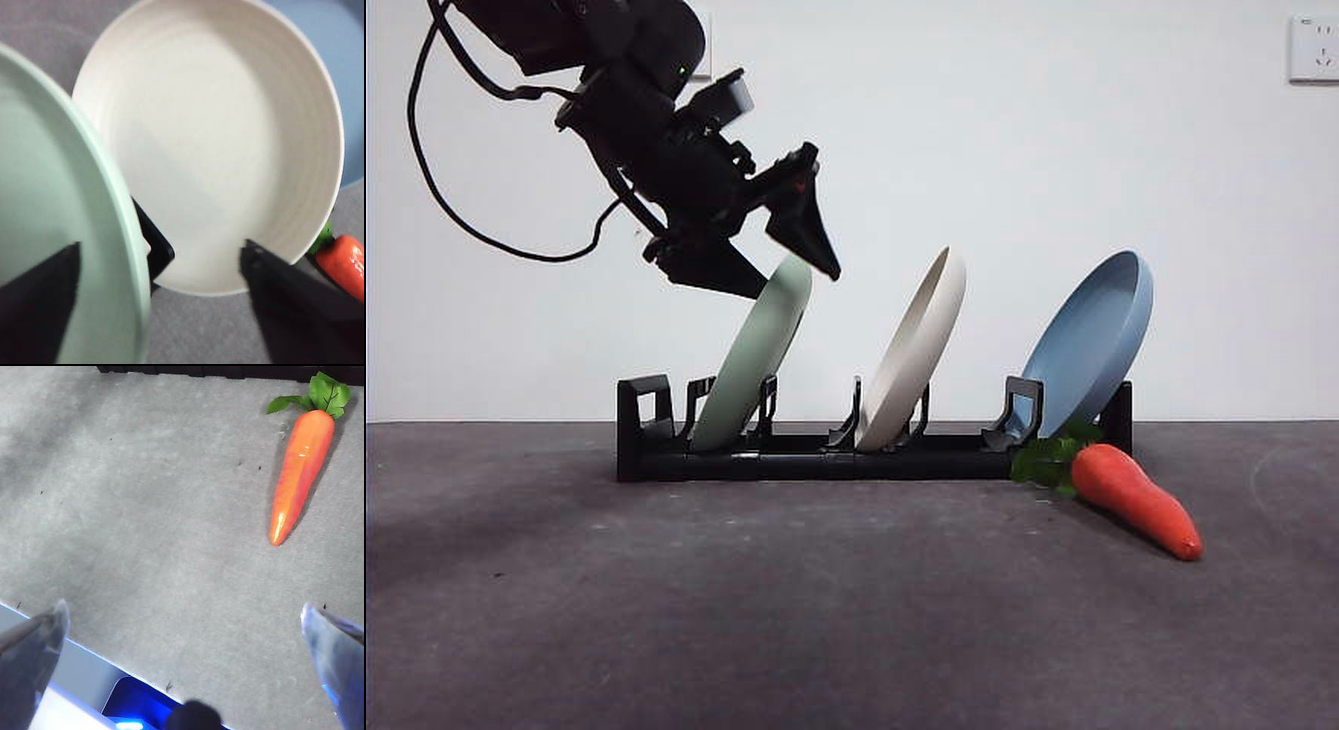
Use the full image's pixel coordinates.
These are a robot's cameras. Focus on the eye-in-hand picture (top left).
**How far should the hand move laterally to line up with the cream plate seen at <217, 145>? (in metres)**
0.038 meters right

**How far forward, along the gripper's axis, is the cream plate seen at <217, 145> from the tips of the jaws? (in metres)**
0.116 meters

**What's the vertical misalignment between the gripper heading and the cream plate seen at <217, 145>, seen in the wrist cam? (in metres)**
0.013 meters up

